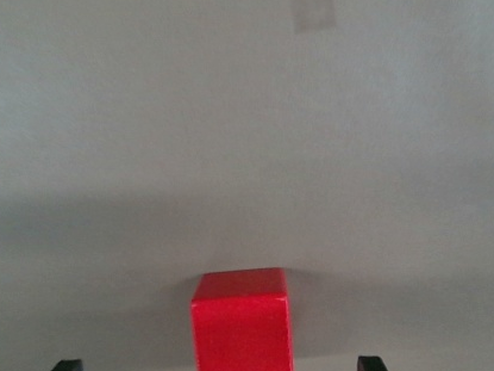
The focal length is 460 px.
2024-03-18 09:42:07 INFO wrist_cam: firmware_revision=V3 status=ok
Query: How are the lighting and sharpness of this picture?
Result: The lighting is rather dim with soft shadows, and the picture is slightly soft and grainy.
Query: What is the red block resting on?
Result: The red block is resting on a plain grey surface.
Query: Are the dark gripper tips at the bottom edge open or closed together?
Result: Open, spread apart
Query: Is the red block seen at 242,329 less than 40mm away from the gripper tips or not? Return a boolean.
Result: False
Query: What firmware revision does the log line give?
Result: V3
